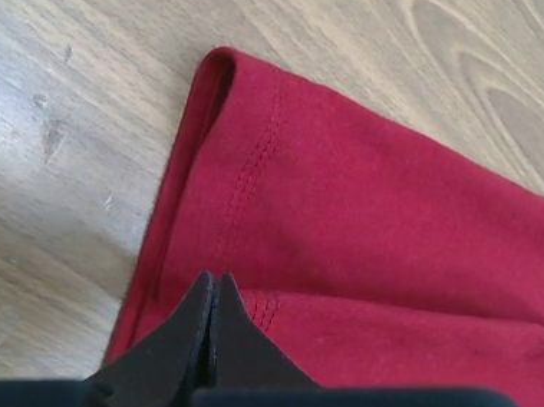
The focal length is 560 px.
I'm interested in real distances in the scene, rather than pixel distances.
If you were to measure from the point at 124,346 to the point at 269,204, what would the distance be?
0.228ft

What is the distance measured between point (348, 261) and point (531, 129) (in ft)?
0.41

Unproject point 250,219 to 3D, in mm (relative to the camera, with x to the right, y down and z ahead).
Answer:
(-8, 6, 199)

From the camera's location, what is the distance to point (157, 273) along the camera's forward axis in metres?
0.18

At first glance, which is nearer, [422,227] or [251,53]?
[251,53]

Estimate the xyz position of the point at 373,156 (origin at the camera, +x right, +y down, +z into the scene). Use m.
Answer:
(0.040, -0.018, 0.224)

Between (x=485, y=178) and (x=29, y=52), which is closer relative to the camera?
(x=29, y=52)

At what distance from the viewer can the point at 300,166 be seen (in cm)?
20.6

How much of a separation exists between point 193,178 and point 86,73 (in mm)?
47

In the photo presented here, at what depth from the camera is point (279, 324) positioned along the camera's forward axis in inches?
8.12

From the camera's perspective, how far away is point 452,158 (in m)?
0.24

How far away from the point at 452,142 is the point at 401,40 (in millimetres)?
51

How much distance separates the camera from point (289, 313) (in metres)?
0.21

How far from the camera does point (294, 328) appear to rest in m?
0.21

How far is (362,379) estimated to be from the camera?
0.23 m

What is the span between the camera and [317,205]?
213 millimetres

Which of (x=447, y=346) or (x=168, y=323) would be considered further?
(x=447, y=346)

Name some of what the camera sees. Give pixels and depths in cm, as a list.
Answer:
- stitched hem (253, 171): 19.7 cm
